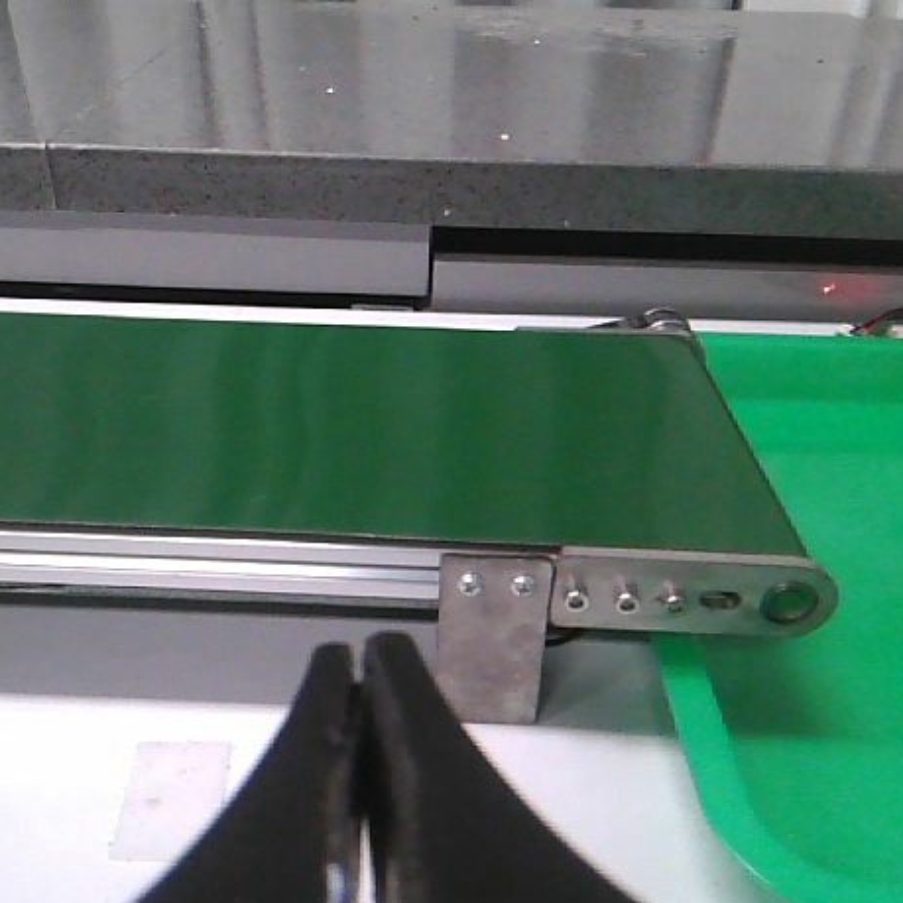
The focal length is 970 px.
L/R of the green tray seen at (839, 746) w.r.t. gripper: Right
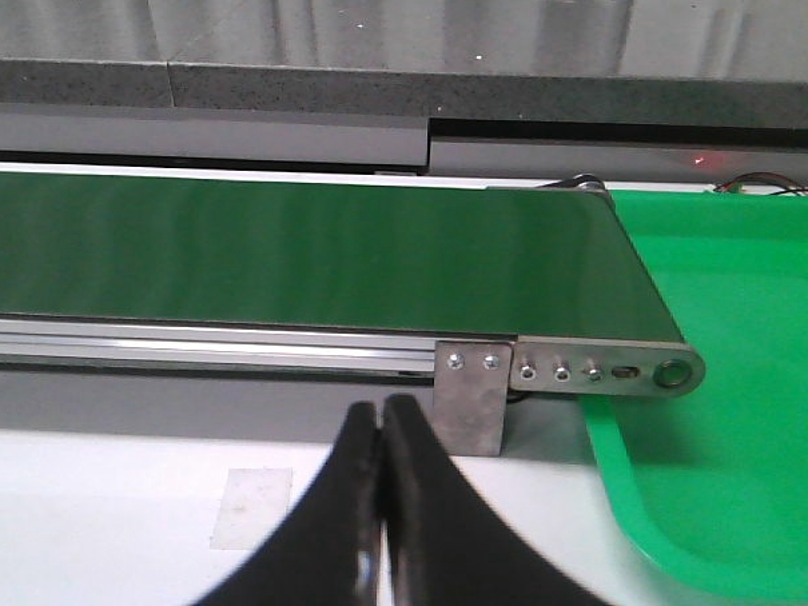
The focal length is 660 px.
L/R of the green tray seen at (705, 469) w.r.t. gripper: Right
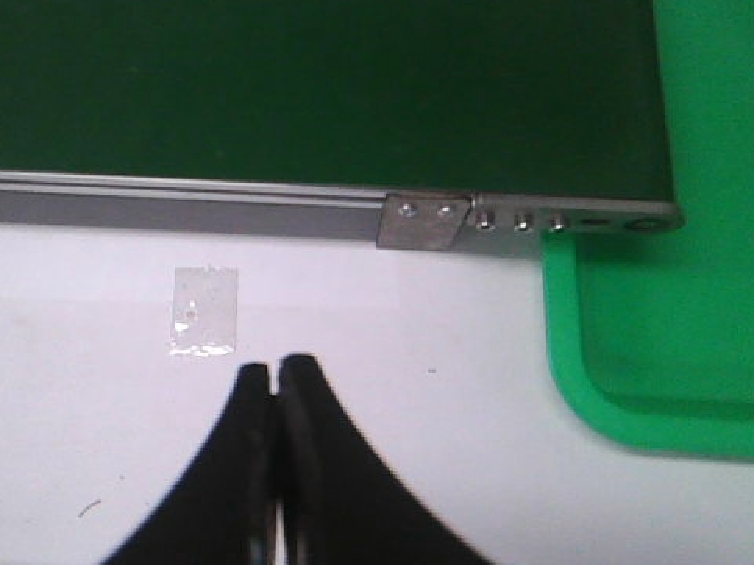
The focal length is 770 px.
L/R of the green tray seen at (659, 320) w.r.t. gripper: Right
